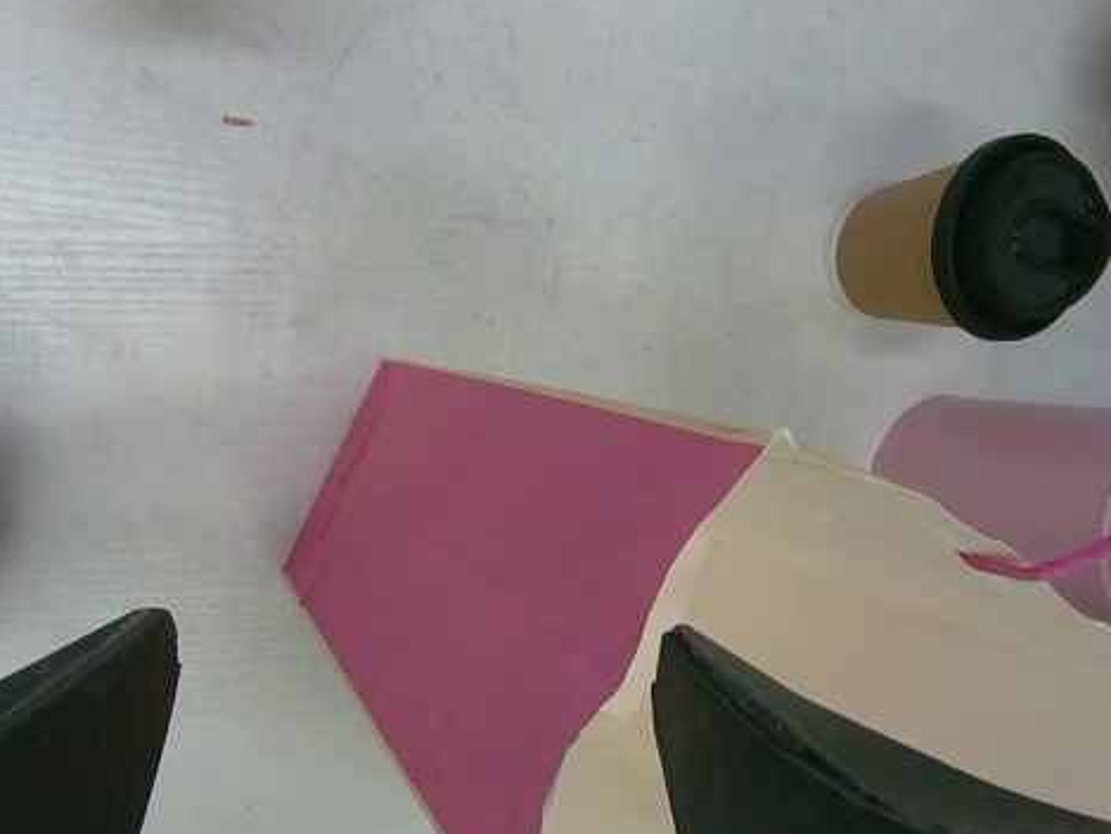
Query: Mirror this picture across its vertical midline: is the lid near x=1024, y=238 now left or right of centre?
Result: left
Query: If the photo were flipped vertically, which side would the lid be on, right or left?
Result: right
